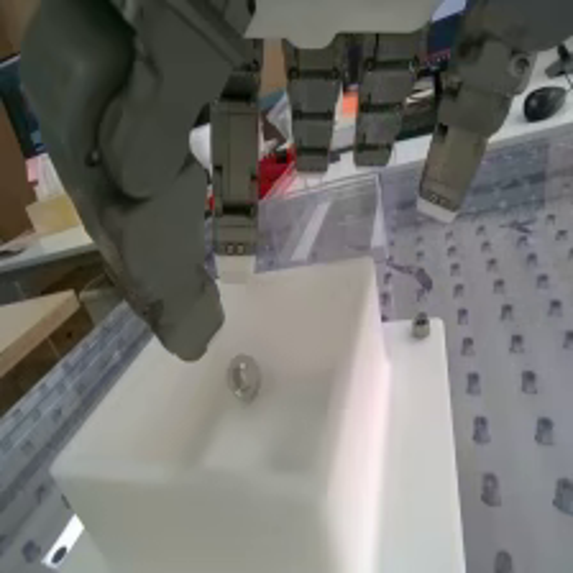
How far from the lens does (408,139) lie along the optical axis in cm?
85.8

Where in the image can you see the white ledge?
(415, 448)

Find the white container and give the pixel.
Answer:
[154,492]

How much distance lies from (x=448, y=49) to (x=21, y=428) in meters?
1.07

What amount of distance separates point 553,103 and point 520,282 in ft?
1.89

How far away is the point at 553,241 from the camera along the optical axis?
283mm

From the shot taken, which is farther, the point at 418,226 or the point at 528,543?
the point at 418,226

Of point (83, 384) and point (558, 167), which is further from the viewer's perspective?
point (558, 167)

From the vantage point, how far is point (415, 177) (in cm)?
43.9

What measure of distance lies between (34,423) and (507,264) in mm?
397

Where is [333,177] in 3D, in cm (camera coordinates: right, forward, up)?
(9.6, 77.6, 17.9)

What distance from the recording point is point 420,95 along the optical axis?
3.637ft

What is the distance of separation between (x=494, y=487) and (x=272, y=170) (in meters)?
0.84

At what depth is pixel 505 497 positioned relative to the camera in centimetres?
15.4

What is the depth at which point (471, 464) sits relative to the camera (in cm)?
17.0

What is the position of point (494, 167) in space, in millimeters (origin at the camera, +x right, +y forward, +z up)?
(235, 399, 102)

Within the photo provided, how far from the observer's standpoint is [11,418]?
0.28 metres

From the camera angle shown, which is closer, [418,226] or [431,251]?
[431,251]

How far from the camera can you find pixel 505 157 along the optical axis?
400 mm
